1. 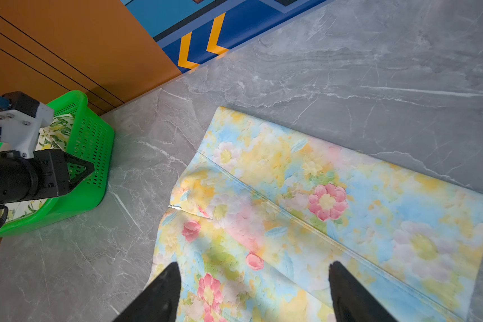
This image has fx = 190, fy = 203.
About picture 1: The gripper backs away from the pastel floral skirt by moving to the left.
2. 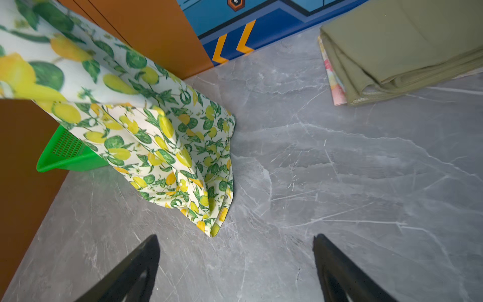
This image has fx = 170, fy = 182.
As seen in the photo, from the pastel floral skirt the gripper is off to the right.
